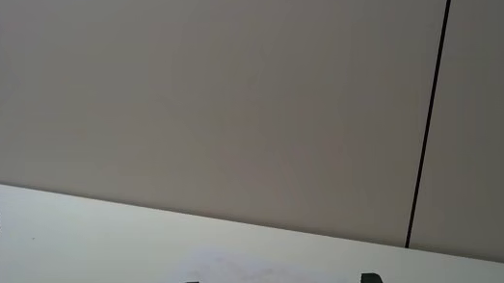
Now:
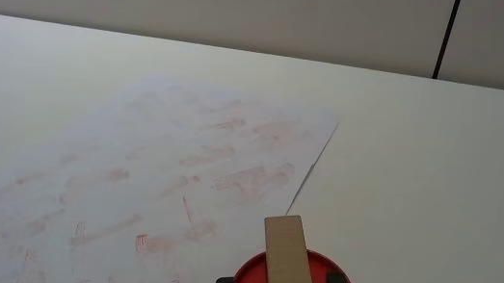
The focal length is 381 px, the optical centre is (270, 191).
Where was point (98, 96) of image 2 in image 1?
[165, 266]
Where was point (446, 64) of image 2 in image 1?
[414, 235]
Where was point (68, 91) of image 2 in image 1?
[141, 262]
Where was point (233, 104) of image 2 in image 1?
[267, 272]
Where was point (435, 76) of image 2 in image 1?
[407, 245]
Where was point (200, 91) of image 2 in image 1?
[241, 261]
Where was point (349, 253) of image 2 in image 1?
out of view
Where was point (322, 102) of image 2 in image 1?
[330, 269]
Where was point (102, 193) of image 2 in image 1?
out of view
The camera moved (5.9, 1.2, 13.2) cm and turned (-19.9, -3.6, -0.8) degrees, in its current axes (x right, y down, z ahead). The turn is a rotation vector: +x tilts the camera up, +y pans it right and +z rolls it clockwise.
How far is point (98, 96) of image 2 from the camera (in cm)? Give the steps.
Match in image 1: (165, 266)
Lens distortion: small
Without the rotation = (165, 266) rotated by (19.9, 3.6, 0.8) degrees = (191, 131)
Disparity in x = 191 - 98 = 93 px
Pixels from centre = 191 - 270 = -79 px
Depth = (focal length * move right - pixels from centre * move ahead) / disparity = (381 * 5.9 - (-79) * 13.2) / 93 = (2247.9 - (-1042.8)) / 93 = 3290.7 / 93 = 35.4 cm
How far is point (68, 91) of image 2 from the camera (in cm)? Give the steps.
Match in image 1: (141, 262)
Lens distortion: small
Without the rotation = (141, 262) rotated by (19.9, 3.6, 0.8) degrees = (168, 127)
Disparity in x = 168 - 68 = 100 px
Pixels from centre = 168 - 270 = -102 px
Depth = (focal length * move right - pixels from centre * move ahead) / disparity = (381 * 5.9 - (-102) * 13.2) / 100 = (2247.9 - (-1346.4)) / 100 = 3594.3 / 100 = 35.9 cm
